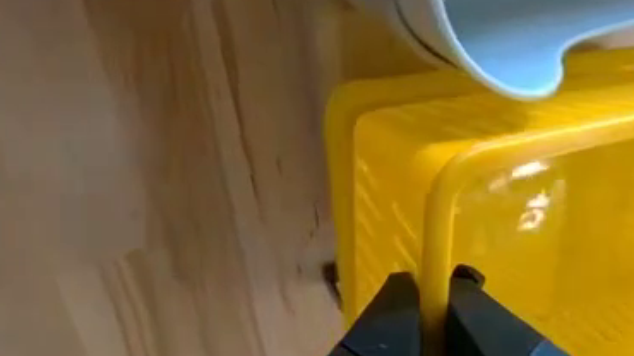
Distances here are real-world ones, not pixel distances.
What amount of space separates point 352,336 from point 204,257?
19.0 centimetres

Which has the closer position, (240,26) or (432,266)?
(432,266)

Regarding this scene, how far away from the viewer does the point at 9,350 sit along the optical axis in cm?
24.8

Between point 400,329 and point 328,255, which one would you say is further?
point 328,255

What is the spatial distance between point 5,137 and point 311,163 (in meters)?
0.12

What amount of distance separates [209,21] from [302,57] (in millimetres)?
40

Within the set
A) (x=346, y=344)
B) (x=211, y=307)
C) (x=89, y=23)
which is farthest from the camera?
(x=211, y=307)

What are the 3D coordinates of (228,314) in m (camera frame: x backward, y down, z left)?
(-0.270, 0.066, 0.042)

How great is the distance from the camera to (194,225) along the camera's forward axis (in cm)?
25.1

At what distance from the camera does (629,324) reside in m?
0.24

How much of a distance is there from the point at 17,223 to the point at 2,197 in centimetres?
1.2

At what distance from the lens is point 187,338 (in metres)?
0.27

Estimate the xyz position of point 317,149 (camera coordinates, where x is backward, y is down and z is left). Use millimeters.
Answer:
(-256, -13, -1)

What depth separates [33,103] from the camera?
22.1cm

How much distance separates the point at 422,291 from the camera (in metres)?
0.09

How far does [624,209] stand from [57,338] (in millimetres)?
262

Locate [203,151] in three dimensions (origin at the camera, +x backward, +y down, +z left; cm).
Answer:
(-24.2, -1.1, 4.7)

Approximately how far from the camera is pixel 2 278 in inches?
9.33

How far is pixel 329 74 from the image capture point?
246mm

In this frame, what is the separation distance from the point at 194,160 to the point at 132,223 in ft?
0.12

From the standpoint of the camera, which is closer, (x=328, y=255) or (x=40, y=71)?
(x=40, y=71)

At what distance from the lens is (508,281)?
23.9cm

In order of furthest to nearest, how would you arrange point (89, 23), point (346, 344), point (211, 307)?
point (211, 307)
point (89, 23)
point (346, 344)
